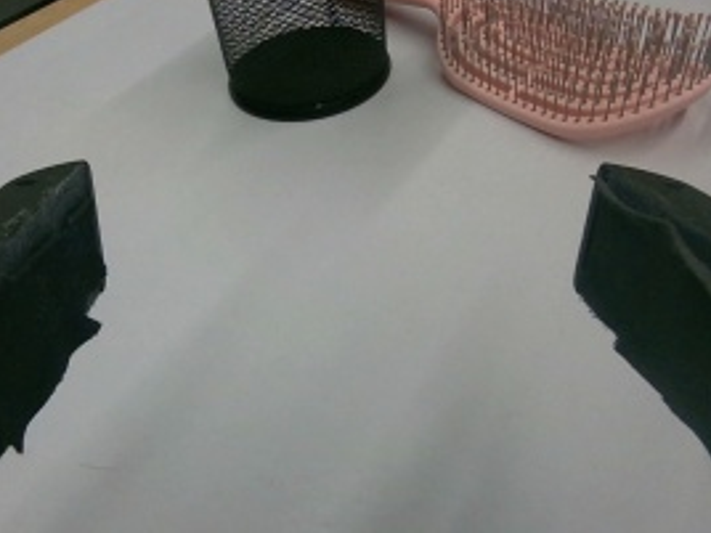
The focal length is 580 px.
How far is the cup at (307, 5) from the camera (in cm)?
25.7
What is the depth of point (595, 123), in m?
0.218
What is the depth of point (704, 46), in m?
0.221
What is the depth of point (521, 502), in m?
0.134
